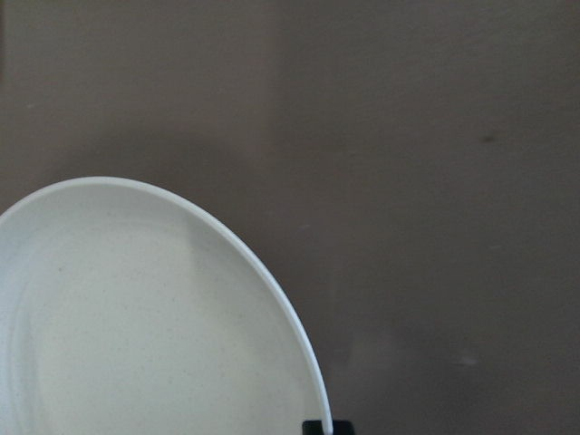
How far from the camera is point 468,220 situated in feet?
0.561

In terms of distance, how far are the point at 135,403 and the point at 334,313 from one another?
0.110 meters

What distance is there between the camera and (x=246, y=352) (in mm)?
187

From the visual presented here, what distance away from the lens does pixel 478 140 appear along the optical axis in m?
0.168

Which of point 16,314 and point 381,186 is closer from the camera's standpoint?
point 381,186

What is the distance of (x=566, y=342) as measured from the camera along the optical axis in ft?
0.537

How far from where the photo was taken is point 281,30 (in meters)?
0.193

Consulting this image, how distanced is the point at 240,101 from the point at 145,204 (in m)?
0.066

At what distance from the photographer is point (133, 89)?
0.218 m

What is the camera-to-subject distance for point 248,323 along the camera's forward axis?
0.186 metres

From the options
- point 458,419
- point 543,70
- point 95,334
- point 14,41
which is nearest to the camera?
point 543,70

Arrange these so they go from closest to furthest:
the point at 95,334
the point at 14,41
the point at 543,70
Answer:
the point at 543,70, the point at 95,334, the point at 14,41

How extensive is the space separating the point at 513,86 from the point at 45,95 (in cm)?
23.9

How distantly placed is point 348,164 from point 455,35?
0.066 m

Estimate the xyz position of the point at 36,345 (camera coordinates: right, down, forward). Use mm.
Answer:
(-136, 69, 223)

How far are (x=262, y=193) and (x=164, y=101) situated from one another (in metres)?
0.070

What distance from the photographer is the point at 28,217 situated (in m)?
0.197

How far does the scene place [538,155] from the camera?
16.1 cm

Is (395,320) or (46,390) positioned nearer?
(395,320)

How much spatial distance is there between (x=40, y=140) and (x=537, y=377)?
0.911 ft

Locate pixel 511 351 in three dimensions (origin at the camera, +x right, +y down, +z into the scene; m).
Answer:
(0.089, 0.055, 0.170)

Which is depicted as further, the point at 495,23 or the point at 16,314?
the point at 16,314

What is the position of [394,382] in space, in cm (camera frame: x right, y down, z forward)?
(4.6, 7.5, 18.8)
